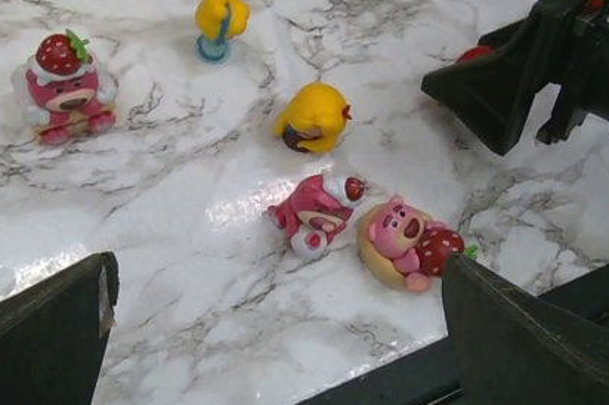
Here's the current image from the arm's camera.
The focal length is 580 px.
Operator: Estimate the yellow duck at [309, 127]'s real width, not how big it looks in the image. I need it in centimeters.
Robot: roughly 3.7 cm
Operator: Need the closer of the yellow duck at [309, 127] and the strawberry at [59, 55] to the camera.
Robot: the strawberry
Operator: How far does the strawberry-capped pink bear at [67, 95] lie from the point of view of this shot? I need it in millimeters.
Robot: roughly 308 mm
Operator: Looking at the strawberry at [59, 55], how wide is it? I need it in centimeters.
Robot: roughly 2.4 cm
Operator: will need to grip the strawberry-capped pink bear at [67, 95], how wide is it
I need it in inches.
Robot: roughly 1.9 in
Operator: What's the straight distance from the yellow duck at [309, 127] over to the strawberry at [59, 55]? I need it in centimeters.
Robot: roughly 14.2 cm
